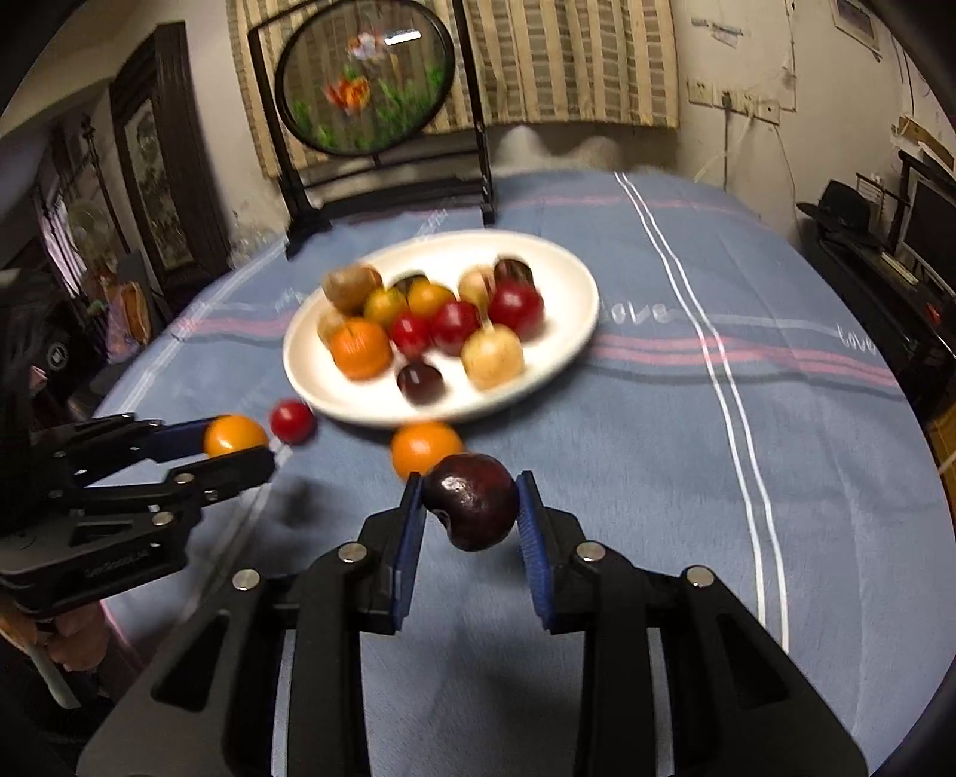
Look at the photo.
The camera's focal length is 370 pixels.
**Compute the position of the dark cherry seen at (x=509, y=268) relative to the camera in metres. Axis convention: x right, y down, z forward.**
(0.029, -0.098, 0.283)

